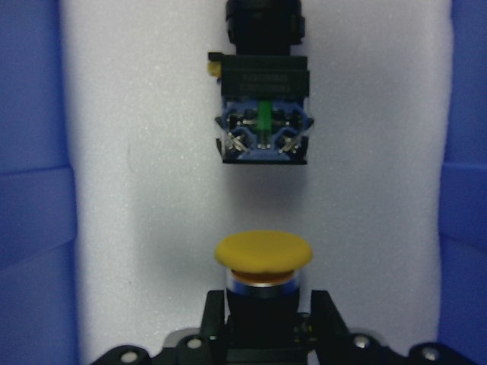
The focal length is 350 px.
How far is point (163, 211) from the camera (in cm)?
16.4
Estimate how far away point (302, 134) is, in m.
0.134
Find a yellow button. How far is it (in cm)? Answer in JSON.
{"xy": [254, 251], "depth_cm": 13.4}
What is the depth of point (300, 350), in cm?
10.8
